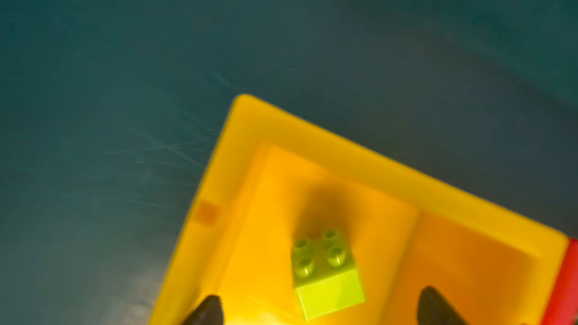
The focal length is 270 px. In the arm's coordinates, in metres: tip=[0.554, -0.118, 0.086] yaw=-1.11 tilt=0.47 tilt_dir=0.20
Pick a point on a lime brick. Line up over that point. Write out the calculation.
Lime brick: pixel (327, 279)
Spot straight below the gripper: (302, 219)
Offset right in the image ≈ 0.009 m
Offset up in the image ≈ -0.015 m
Image right, in the arm's axes = (cos(yaw), sin(yaw)) = (cos(-1.11), sin(-1.11)) = (0.445, -0.896)
Image up, in the arm's axes = (-sin(yaw), cos(yaw)) = (0.896, 0.445)
Move = offset right × image right + offset up × image up = 0.009 × (0.445, -0.896) + (-0.015) × (0.896, 0.445) = (-0.009, -0.015) m
Target = tip + move = (0.554, -0.118) + (-0.009, -0.015) = (0.545, -0.133) m
Distance to move = √((-0.009)² + (-0.015)²) = 0.017 m
Lined up before moving (within 0.02 m)? 0.017 < 0.02, so yes
